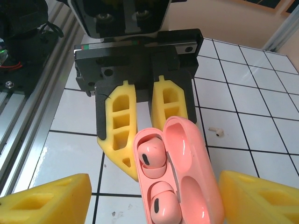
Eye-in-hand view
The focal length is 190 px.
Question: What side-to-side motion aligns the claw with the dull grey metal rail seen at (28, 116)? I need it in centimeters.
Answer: 22.1 centimeters to the left

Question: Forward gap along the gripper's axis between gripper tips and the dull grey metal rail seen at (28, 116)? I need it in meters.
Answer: 0.223 meters

